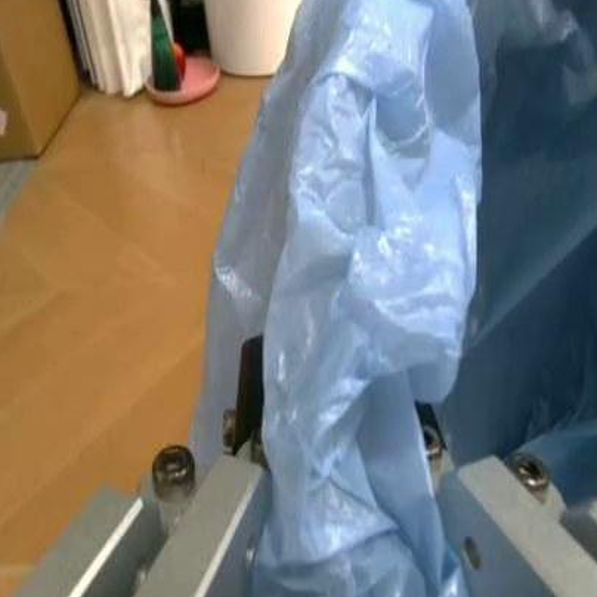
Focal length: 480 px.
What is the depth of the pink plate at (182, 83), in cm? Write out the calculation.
Physical span ≈ 22.0 cm
Edge pixels: (152, 100), (217, 65)
Apparent span = √((217 − 152)² + (100 − 65)²) = 74 px
Distance from the camera = focal length × physical span / apparent span = 480 × 22.0 / 74 = 142.7 cm
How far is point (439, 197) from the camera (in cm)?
9.2
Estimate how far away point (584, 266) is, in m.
0.197
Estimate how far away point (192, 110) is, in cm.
129.2
